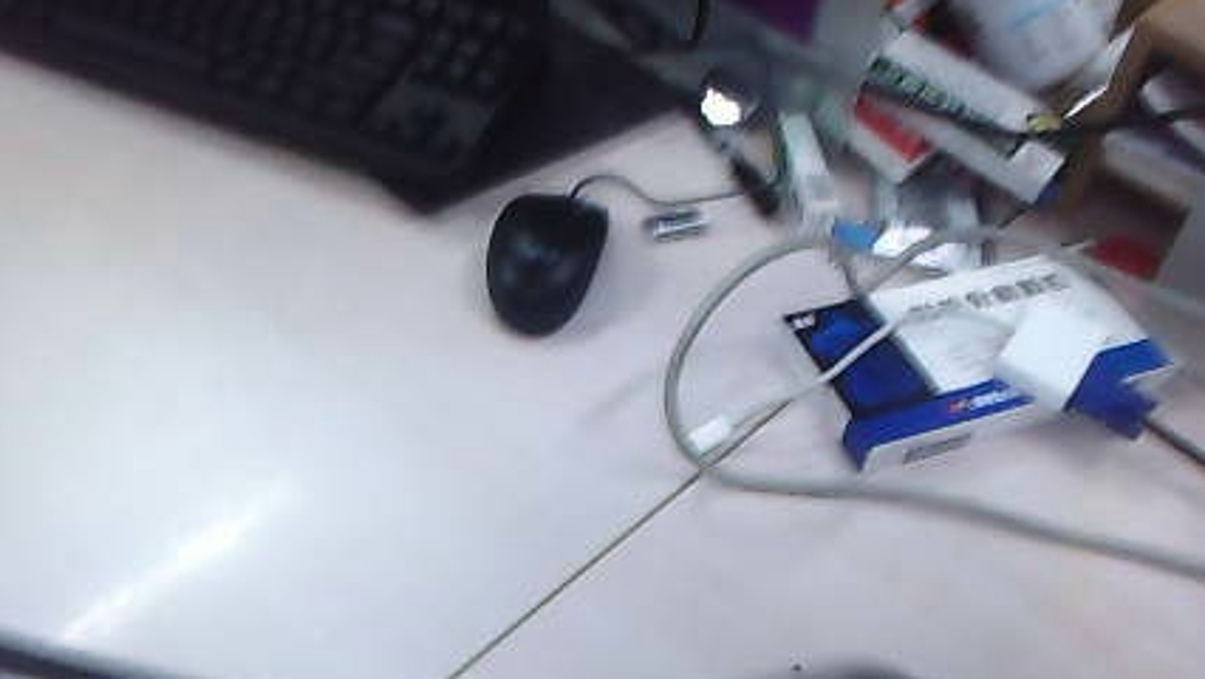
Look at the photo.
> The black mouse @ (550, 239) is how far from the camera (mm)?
689
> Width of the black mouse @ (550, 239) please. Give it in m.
0.056
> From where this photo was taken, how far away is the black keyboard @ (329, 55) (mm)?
775
